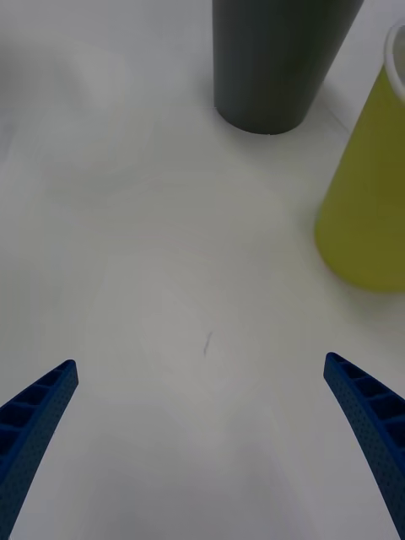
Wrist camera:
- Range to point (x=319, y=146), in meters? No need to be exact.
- Approximately 0.51 m.
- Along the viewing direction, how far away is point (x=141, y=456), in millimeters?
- Approximately 314 mm.
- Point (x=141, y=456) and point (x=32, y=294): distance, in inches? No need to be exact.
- Approximately 8 in.
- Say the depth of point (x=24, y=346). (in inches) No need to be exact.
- Approximately 14 in.
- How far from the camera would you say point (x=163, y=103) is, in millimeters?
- Approximately 533 mm.
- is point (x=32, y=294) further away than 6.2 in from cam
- Yes.
